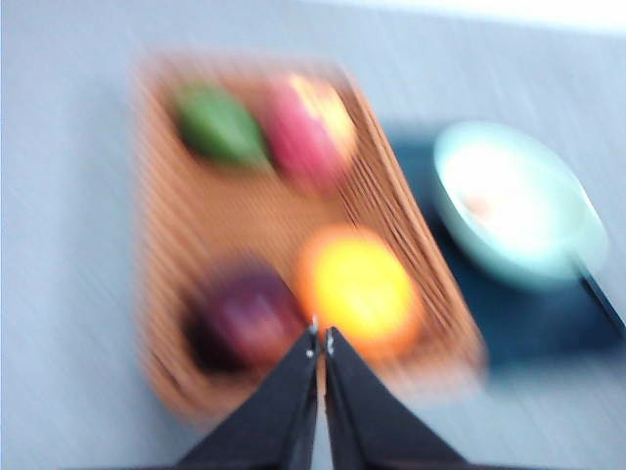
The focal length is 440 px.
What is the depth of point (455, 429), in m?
0.305
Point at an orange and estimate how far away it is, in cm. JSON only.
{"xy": [353, 284], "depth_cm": 27.5}
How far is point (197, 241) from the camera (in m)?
0.336
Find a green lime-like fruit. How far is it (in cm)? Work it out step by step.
Position in the image: (218, 129)
Endpoints: (177, 117), (261, 132)
Apparent size = sqrt((261 - 177)**2 + (132 - 117)**2) = 85 px
Physical size ~ 6.9 cm
Depth = focal length * physical size / apparent size = 440 * 6.9 / 85 = 35.7 cm
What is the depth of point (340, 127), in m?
0.364
